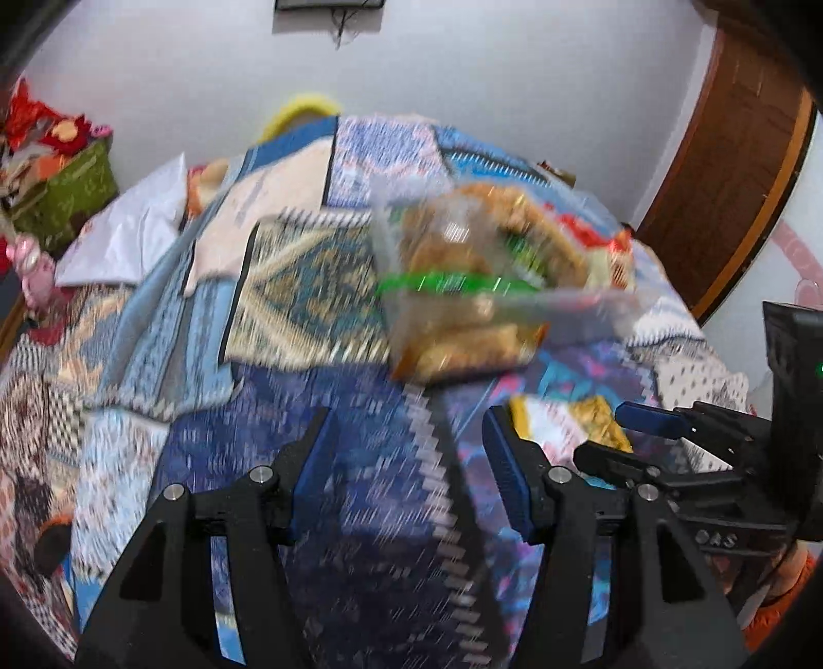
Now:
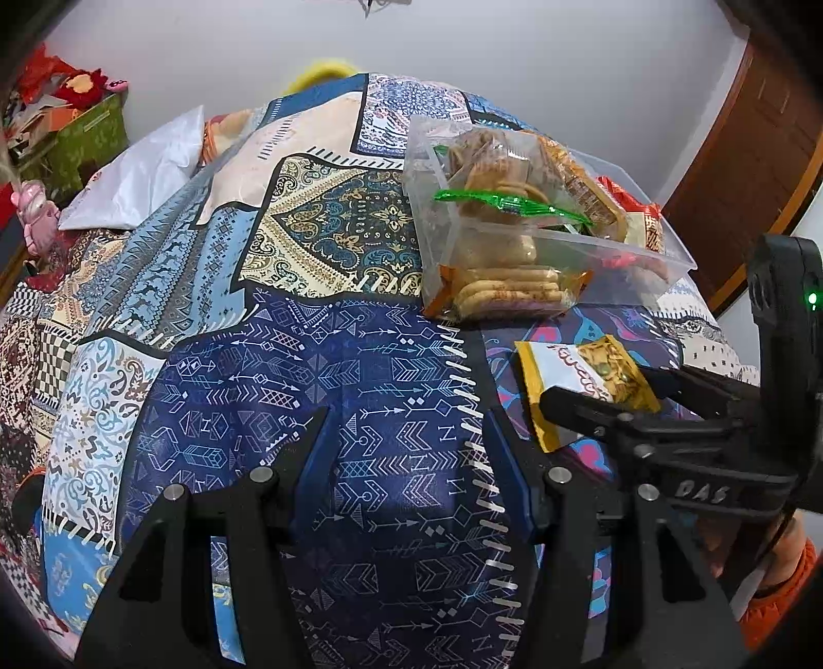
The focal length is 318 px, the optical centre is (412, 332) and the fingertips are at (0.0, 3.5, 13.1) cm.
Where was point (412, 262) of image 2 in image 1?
[380, 325]
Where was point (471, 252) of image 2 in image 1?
[426, 322]
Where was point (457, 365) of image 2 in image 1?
[421, 424]
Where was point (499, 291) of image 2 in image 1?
[456, 355]
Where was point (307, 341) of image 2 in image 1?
[288, 414]
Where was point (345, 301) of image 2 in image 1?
[320, 370]
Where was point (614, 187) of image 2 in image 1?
[577, 225]
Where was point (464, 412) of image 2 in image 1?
[427, 470]
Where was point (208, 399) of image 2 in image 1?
[209, 468]
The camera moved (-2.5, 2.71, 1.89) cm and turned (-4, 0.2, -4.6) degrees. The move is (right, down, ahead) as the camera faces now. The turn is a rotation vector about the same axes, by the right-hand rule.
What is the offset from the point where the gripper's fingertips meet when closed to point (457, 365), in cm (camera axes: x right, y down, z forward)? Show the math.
In image 1: (421, 424)
Lens distortion: small
With the camera's turn undone = (421, 424) rotated by (4, -0.2, 4.6) degrees = (413, 401)
Shift in x = 413 - 457 = -44 px
Pixels from centre = 413 - 412 = 1 px
Depth = (focal length * move right - pixels from centre * move ahead) / shift = (318 * (-2.5) - 1 * 1.89) / (-44) = (-795 - 1.89) / (-44) = -796.89 / (-44) = 18.1 cm
Right of the camera = (x - centre x) * depth / focal length = (457 - 412) * 18.1 / 318 = 2.6 cm
Down from the camera = (y - centre y) * depth / focal length = (365 - 332) * 18.1 / 318 = 1.9 cm
Offset = (right, down, depth) - fingertips = (2.6, 1.9, 18.1) - (0.0, 3.5, 13.1) = (2.6, -1.6, 5.0) cm
Is that point where the fingertips would close? no
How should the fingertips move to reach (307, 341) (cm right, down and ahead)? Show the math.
In image 1: (288, 414)
Lens distortion: too large to triangulate
Depth by eye: about 18.4 cm
Right of the camera: about -6.3 cm
Down from the camera: about 0.5 cm
Offset = (right, down, depth) - fingertips = (-6.3, 0.5, 18.4) - (0.0, 3.5, 13.1) = (-6.3, -3.0, 5.3) cm
Is that point where the fingertips would close? no
